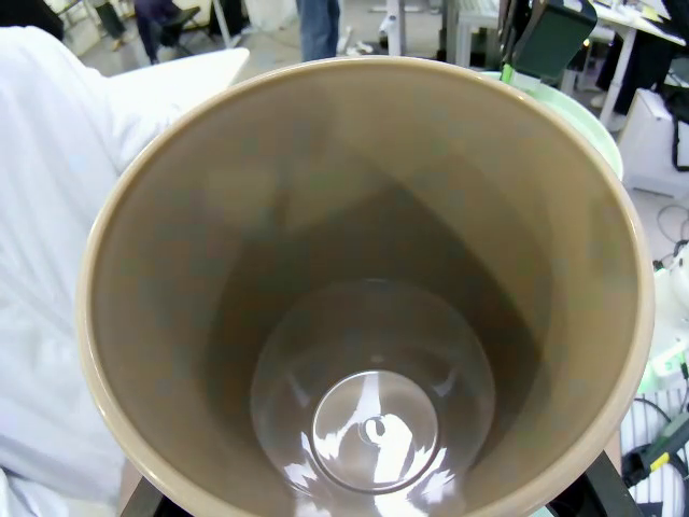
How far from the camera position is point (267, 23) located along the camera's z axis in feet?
10.19

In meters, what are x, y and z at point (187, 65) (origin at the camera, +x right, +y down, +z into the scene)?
(-0.461, -0.588, 0.990)

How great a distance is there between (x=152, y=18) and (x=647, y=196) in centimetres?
379.7

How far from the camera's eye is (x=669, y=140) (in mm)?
1352

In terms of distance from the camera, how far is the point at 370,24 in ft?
9.45

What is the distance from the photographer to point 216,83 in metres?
0.89

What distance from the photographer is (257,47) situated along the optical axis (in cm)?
291.0

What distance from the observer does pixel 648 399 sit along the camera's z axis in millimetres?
491

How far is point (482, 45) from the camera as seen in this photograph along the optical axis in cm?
201.9

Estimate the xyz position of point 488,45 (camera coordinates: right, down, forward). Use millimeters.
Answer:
(858, -1301, 1972)

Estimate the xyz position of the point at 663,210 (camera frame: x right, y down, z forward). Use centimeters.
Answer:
(181.6, -30.6, 168.0)

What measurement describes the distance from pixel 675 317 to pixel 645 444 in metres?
0.21

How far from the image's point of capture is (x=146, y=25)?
2.55 metres

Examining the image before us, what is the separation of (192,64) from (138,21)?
2496mm

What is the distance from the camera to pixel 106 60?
10.823 ft
